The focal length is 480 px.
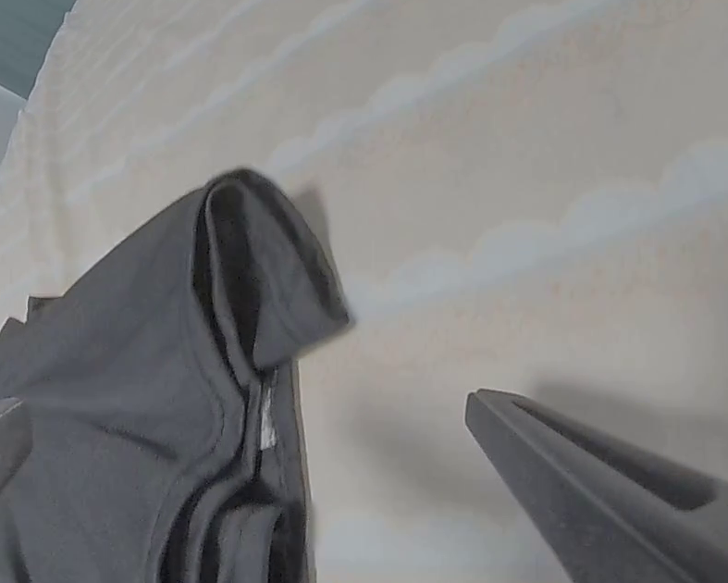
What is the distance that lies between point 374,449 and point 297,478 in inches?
1.17

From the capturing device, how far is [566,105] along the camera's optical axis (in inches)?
5.61

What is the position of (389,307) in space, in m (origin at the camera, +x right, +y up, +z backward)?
(0.008, -0.005, -0.160)

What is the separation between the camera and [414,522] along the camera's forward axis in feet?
0.442

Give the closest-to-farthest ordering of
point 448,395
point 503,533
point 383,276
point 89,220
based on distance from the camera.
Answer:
point 503,533 → point 448,395 → point 383,276 → point 89,220

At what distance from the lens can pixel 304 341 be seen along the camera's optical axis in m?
0.163

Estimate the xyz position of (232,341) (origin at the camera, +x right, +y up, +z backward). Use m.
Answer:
(-0.044, -0.018, -0.165)

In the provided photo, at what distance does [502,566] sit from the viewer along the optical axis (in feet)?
0.390

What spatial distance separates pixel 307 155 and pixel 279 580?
6.34 inches

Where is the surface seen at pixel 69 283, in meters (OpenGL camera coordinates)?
(-0.203, -0.003, -0.298)

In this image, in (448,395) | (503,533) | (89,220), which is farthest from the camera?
(89,220)

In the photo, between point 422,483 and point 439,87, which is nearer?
point 422,483

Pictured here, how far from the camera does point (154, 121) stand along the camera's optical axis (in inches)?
12.08

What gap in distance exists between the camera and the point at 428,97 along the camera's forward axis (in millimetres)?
174

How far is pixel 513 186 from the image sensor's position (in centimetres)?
14.7

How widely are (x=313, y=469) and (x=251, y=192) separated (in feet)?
0.317

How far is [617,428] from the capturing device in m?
0.115

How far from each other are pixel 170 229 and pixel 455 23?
0.141m

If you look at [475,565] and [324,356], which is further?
[324,356]

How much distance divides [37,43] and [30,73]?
0.193 metres

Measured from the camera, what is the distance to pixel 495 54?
6.34 inches

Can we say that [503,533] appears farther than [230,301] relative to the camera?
No

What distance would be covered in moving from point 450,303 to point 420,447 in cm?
4.2
